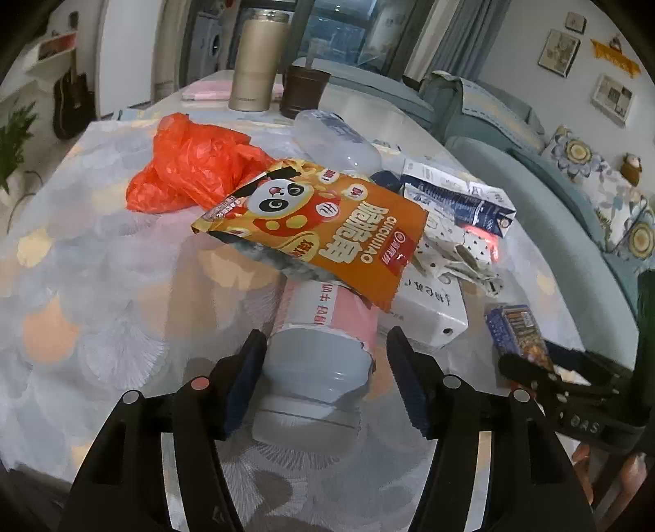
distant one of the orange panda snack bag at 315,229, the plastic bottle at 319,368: the orange panda snack bag
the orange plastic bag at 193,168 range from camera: 12.9 centimetres
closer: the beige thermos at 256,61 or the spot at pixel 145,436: the spot at pixel 145,436
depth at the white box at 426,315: 12.0 centimetres
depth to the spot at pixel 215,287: 13.3 centimetres
